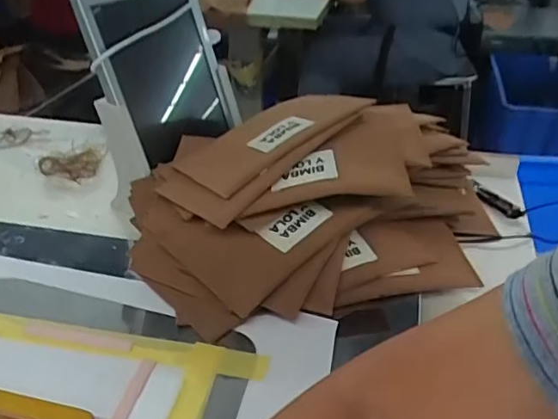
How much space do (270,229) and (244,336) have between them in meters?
0.094

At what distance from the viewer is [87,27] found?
1.794ft

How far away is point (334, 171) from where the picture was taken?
484mm

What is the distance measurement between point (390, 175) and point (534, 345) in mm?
267

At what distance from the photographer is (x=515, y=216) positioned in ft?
2.049

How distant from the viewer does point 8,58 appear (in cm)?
177.3

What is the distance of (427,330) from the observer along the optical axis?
0.897 ft

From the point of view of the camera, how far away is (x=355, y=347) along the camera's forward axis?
0.567 metres

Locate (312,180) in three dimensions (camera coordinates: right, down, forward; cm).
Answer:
(2.9, -2.5, 48.4)

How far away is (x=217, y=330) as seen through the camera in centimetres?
44.6

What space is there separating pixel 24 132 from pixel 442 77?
1647 millimetres

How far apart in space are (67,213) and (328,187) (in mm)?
322

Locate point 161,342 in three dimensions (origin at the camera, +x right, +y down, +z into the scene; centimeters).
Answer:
(-9.2, 10.4, 43.7)

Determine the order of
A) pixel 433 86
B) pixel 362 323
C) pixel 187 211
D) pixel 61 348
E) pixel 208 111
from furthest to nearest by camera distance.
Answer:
1. pixel 433 86
2. pixel 208 111
3. pixel 362 323
4. pixel 187 211
5. pixel 61 348

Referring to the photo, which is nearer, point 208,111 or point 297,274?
point 297,274

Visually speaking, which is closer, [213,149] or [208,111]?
[213,149]

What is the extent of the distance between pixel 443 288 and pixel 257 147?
21.2 cm

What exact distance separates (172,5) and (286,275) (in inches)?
14.29

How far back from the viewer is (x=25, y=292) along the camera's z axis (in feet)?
1.653

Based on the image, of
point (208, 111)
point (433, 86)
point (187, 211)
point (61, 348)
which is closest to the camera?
point (61, 348)

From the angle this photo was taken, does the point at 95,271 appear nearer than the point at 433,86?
Yes

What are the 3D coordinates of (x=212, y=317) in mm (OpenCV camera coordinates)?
(-53, 86, 450)

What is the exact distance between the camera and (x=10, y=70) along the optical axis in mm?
1783
